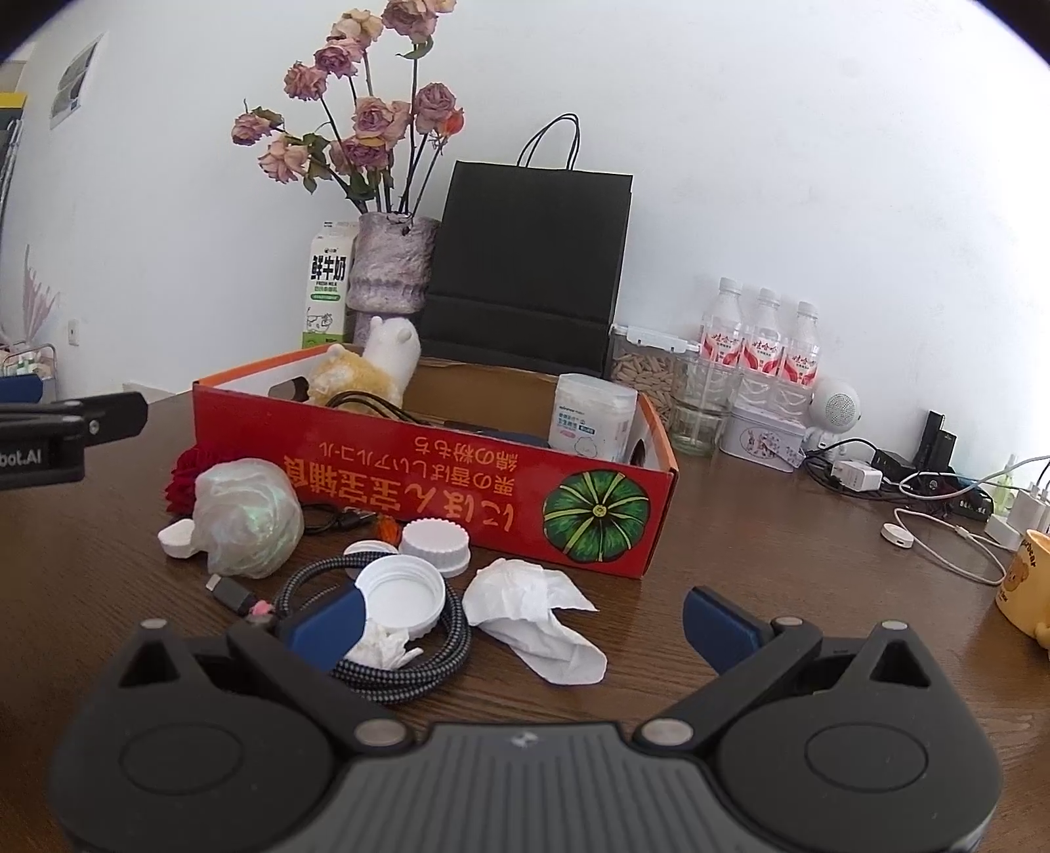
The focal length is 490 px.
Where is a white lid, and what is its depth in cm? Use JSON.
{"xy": [435, 540], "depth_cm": 26.1}
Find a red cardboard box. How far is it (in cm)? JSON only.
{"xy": [541, 504], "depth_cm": 27.1}
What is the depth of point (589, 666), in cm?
19.0
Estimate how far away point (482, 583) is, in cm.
21.9
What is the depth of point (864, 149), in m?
0.494
